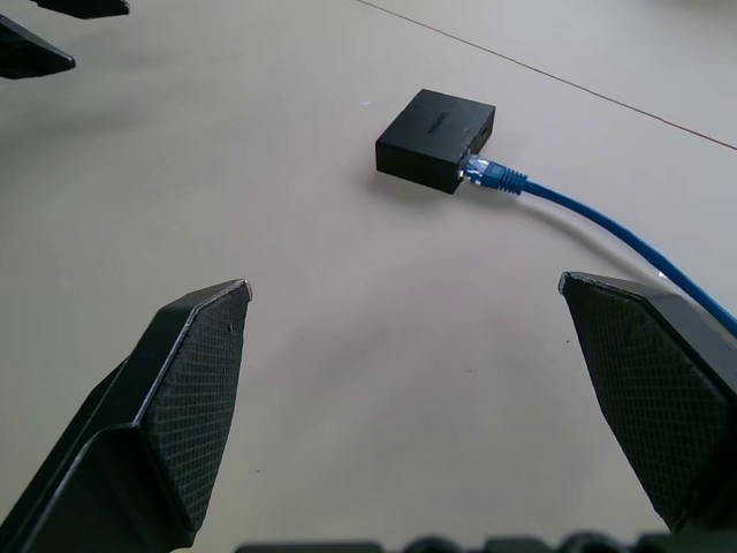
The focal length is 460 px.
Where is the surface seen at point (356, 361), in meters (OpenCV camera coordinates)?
(-0.002, 0.031, 0.167)

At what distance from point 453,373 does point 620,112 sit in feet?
0.65

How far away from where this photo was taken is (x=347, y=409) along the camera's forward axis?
0.15 m

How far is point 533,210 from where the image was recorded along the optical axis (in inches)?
8.31

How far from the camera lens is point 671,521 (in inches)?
2.59

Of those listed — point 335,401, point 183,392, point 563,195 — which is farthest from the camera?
point 563,195

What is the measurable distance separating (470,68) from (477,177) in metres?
0.12

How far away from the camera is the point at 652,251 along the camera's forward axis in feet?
0.57

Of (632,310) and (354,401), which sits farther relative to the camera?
(354,401)

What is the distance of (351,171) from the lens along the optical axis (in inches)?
9.62

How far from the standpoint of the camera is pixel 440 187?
0.741 ft

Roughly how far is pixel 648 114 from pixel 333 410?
0.24m

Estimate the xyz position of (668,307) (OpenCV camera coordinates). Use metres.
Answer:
(0.049, 0.005, 0.072)

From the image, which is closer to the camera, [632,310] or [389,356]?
[632,310]

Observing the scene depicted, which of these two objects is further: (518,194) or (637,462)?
(518,194)

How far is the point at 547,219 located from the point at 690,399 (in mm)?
155

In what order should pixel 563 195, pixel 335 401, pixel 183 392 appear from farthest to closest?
pixel 563 195 → pixel 335 401 → pixel 183 392

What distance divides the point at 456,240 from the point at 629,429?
13.7cm

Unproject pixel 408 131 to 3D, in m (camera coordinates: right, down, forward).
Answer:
(0.023, -0.073, 0.230)

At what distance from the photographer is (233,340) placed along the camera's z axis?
0.302 ft

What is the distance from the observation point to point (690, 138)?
23.5cm

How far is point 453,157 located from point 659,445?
166 millimetres

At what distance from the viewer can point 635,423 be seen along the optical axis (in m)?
0.07
